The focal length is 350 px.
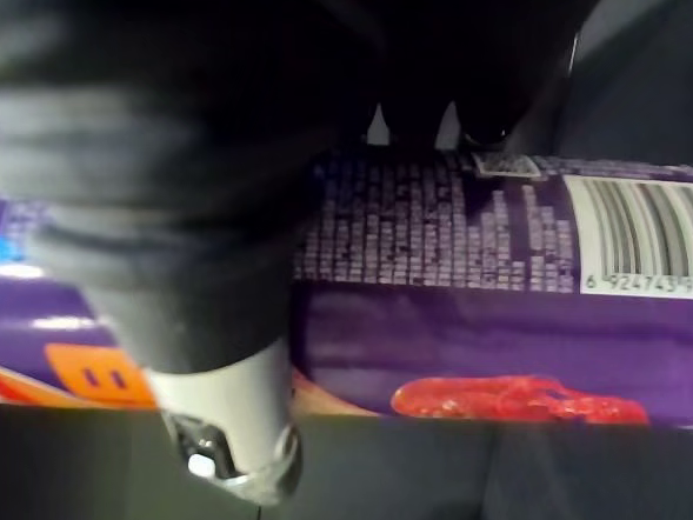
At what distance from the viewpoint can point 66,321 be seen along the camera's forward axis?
0.244 ft

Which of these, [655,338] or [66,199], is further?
[655,338]

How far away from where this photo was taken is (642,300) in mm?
73

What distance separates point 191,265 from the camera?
1.94 inches

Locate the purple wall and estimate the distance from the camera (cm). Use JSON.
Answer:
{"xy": [510, 301], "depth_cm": 7.3}

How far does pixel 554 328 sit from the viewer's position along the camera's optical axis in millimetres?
73

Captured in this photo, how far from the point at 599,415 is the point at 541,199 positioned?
2.00 inches

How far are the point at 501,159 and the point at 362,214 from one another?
3.9cm

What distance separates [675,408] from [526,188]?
0.197 feet

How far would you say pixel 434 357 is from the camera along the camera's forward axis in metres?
0.07

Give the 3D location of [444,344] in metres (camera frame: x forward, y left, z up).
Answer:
(0.074, -0.021, -0.018)

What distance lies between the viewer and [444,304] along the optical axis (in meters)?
0.07

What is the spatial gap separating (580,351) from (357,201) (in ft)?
0.19

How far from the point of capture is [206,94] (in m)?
0.04

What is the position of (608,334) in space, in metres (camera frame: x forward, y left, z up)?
(0.073, -0.055, -0.016)

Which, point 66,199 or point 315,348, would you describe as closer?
point 66,199

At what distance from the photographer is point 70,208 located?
0.05 metres

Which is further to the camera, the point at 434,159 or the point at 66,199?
the point at 434,159
